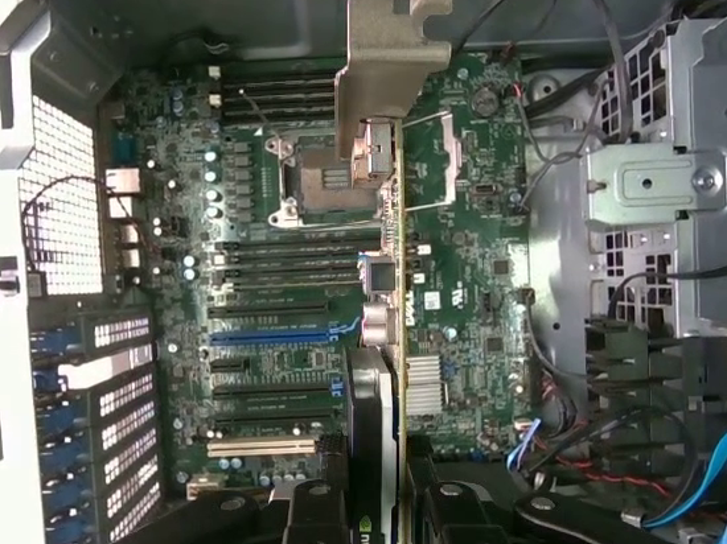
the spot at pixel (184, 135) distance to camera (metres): 0.391
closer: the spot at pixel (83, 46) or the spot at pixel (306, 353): spot at pixel (83, 46)
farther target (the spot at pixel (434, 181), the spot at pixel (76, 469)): spot at pixel (434, 181)
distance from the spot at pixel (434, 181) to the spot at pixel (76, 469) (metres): 0.301
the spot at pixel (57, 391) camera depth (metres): 0.268
